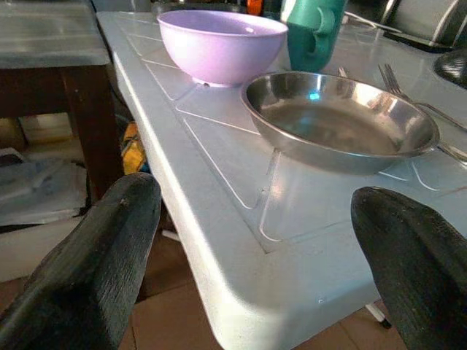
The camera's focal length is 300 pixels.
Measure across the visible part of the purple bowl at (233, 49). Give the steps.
True size ~ 11.6 cm
Endpoints: (165, 44), (277, 53)
Size in the image = sqrt((277 - 165)**2 + (53 - 44)**2) = 112 px
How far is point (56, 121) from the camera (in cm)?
87.1
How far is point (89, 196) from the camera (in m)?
0.820
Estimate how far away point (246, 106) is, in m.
0.229
